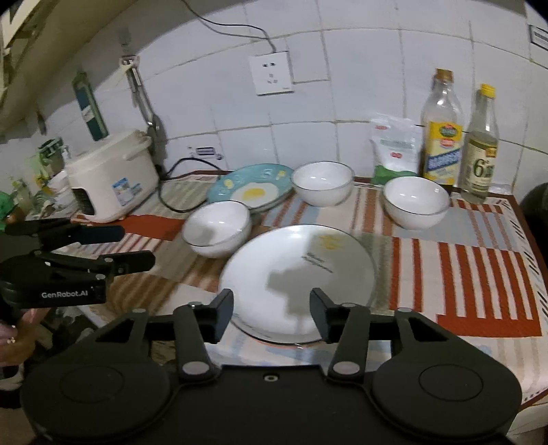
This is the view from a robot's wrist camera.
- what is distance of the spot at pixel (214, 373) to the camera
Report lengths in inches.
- 2.2 inches.
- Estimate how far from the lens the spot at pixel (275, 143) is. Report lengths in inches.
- 22.9 inches.
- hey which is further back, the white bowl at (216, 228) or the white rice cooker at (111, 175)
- The white rice cooker.
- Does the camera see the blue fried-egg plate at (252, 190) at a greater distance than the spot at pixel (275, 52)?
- Yes.
